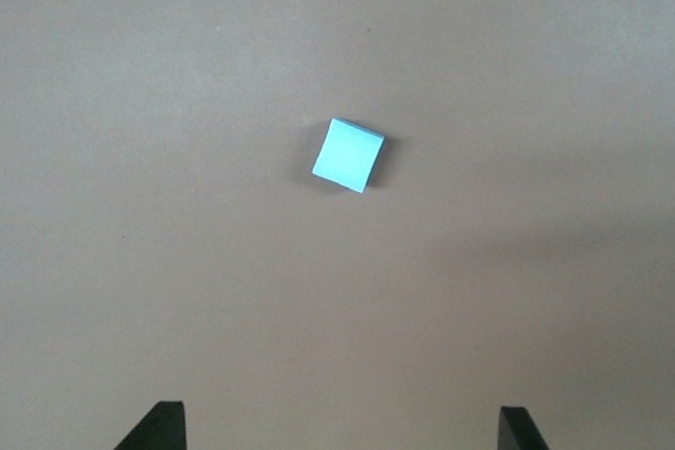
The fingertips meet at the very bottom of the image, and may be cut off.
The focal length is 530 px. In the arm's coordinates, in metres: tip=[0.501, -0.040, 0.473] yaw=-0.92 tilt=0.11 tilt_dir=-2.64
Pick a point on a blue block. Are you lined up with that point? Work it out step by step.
Blue block: at (347, 154)
Where the gripper would land: (374, 211)
Error right in the picture ≈ -0.025 m
Error up in the picture ≈ 0.069 m
Picture right, in the arm's axes = (cos(yaw), sin(yaw)) = (cos(-0.92), sin(-0.92)) = (0.606, -0.796)
Picture up, in the arm's axes = (-sin(yaw), cos(yaw)) = (0.796, 0.606)
Move = error right × picture right + error up × picture up = -0.025 × (0.606, -0.796) + 0.069 × (0.796, 0.606) = (0.040, 0.062) m
New position = tip + move = (0.501, -0.040) + (0.040, 0.062) = (0.541, 0.022) m
Length of the move = √(0.040² + 0.062²) = 0.074 m
Lined up (within 0.02 m)? 0.074 ≥ 0.02, so no
